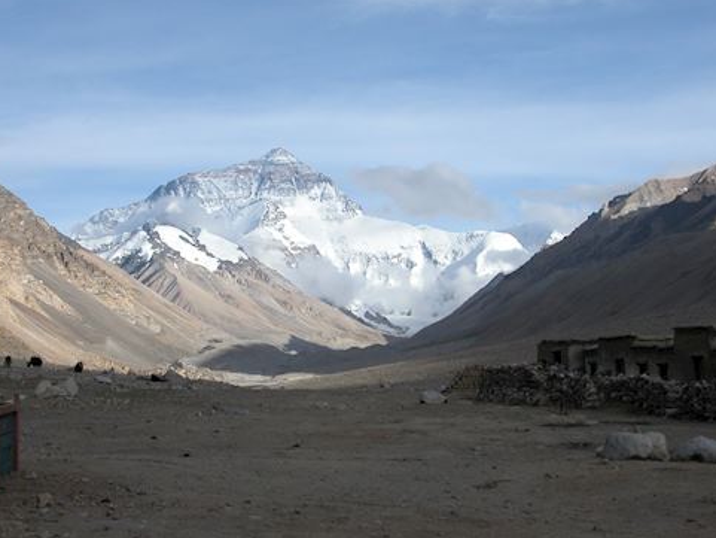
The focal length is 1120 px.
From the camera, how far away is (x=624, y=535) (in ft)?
40.6

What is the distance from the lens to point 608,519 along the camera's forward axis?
1345cm

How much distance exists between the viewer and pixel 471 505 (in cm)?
1458

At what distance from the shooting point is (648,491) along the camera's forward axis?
15.2 metres

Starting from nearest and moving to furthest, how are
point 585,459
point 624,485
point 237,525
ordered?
point 237,525, point 624,485, point 585,459

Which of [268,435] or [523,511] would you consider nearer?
[523,511]

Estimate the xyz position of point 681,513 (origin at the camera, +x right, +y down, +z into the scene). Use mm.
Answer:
(3849, 2916, 13584)

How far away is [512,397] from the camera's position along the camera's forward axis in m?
37.5

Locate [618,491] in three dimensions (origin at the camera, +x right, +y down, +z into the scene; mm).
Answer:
(3540, 3022, 15444)

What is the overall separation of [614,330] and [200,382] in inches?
1328

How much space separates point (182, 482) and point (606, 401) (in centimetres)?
1842

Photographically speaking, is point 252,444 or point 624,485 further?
point 252,444

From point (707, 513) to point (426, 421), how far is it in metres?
17.3

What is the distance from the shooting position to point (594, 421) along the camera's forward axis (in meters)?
28.3

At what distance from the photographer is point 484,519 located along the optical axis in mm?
13424

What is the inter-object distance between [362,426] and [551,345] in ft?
54.0

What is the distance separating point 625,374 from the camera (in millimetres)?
33159

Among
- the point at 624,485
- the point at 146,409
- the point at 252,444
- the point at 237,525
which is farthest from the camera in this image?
the point at 146,409

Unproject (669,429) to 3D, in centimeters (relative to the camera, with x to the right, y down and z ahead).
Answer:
(678, 351, 2483)

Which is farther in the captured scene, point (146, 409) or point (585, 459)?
point (146, 409)

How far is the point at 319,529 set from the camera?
1237cm

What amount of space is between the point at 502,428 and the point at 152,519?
16.2 metres

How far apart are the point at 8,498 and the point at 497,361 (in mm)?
59916
